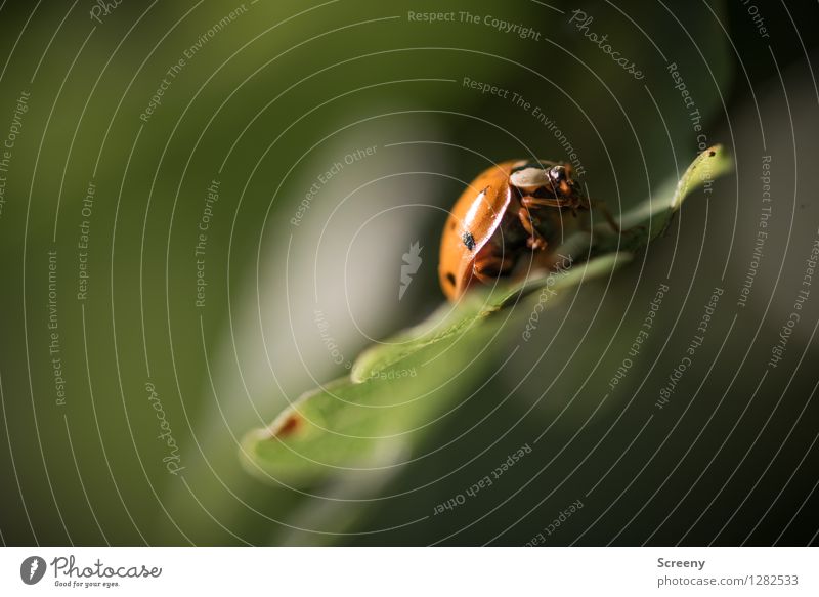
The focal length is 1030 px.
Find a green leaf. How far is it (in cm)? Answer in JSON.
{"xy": [438, 359], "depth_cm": 3.6}
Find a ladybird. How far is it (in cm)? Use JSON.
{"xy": [509, 222], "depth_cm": 3.8}
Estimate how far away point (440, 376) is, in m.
0.04
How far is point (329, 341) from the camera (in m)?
0.04
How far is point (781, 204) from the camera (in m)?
0.04
